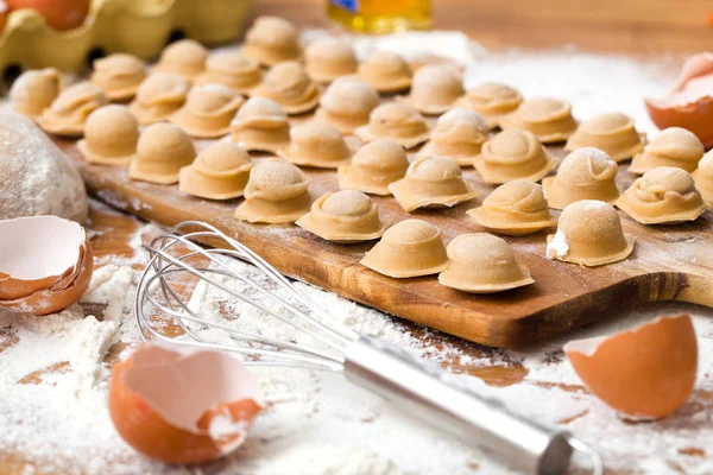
Prompt: Pick the farther one: the point at (222,381) or the point at (364,259).
Response: point at (364,259)

Prompt: Find the depth of the brown eggshell half at (183,403). In meters, please. Leave out the unit.
Response: 0.449

Prompt: how far away is the point at (516,314) from the brown eggshell half at (183,403)
In meters, please. Leave out the unit.
Response: 0.119

Prompt: Distance of the point at (153,321) from the lens? In meters, please. Leave out the unit.
Response: 0.526

Prompt: For this image, determine the depth of the point at (516,314). In meters, please. Leave out the unit.
Response: 0.492

Prompt: dist the point at (222,381) to the point at (153,321)? In meters, please. Leave out the unit.
Response: 0.082

